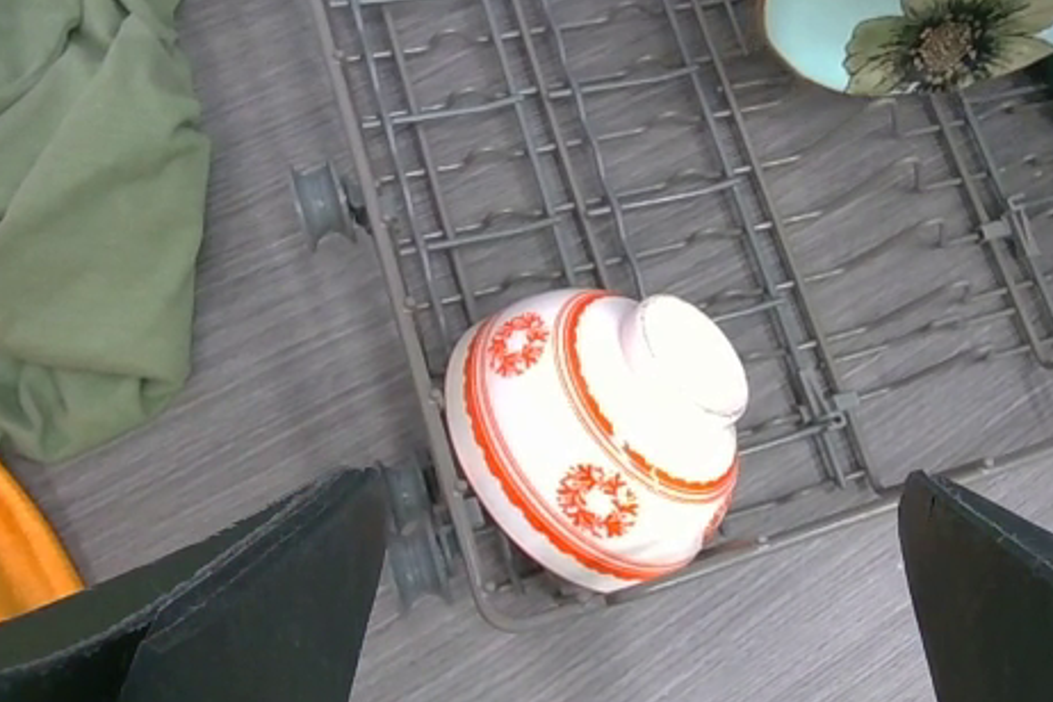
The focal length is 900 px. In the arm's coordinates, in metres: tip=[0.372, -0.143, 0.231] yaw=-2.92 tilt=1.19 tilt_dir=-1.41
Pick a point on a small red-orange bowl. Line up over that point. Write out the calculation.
Small red-orange bowl: at (596, 434)
Where the gripper would land: (575, 570)
Gap right in the picture ~ 0.004 m
Gap up in the picture ~ 0.039 m
Picture right, in the arm's axes = (cos(yaw), sin(yaw)) = (cos(-2.92), sin(-2.92)) = (-0.976, -0.220)
Picture up, in the arm's axes = (-sin(yaw), cos(yaw)) = (0.220, -0.976)
Move = gap right * picture right + gap up * picture up = 0.004 * (-0.976, -0.220) + 0.039 * (0.220, -0.976) = (0.005, -0.039) m
Goal = tip + move = (0.372, -0.143) + (0.005, -0.039) = (0.377, -0.182) m
Distance to move = sqrt(0.005**2 + (-0.039)**2) = 0.039 m
Lined up before the move (within 0.02 m)? 0.039 >= 0.02, so no
